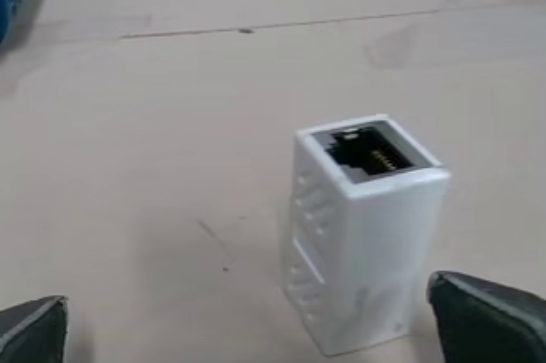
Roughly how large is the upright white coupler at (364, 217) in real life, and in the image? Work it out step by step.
Real span ≈ 3.9 cm
Opposite edges: (349, 351), (377, 115)
Span in pixels = √((377 - 349)² + (351 - 115)²) = 238 px
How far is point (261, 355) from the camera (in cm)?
11.3
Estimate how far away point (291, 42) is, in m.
0.20
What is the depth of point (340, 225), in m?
0.10
